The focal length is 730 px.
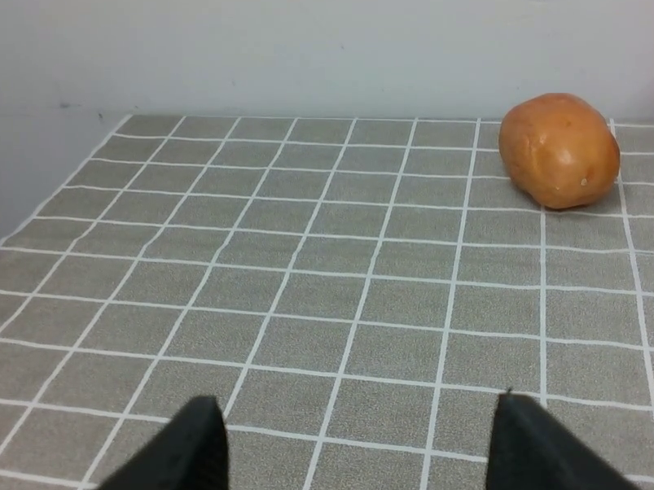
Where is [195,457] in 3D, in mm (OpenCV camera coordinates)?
(-17, 28, 95)

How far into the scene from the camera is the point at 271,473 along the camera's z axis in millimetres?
303

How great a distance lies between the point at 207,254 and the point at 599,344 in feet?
0.741

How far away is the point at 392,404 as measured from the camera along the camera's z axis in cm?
32.9

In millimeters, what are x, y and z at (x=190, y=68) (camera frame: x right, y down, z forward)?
(-110, -141, 597)

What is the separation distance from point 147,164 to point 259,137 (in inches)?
3.39

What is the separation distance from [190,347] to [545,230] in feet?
0.704

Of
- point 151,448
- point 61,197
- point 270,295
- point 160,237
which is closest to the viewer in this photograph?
point 151,448

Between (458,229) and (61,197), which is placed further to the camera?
(61,197)

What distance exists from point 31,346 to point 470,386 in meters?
0.224

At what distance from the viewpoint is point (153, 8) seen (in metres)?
0.572

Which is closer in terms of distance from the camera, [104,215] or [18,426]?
[18,426]

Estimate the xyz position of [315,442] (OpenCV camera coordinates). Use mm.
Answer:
(-5, 85, 314)

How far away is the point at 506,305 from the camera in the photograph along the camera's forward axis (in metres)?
0.378

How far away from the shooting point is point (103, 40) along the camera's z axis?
595 millimetres

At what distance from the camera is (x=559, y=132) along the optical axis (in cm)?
42.4

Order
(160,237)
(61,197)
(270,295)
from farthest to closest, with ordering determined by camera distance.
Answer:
(61,197)
(160,237)
(270,295)

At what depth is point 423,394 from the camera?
0.332 meters

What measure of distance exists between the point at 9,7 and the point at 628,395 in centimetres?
53.3

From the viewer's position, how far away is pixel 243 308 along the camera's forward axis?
39.5cm

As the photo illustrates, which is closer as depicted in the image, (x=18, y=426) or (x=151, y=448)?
(x=151, y=448)

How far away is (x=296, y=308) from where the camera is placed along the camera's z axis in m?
0.391

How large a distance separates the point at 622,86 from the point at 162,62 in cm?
35.6
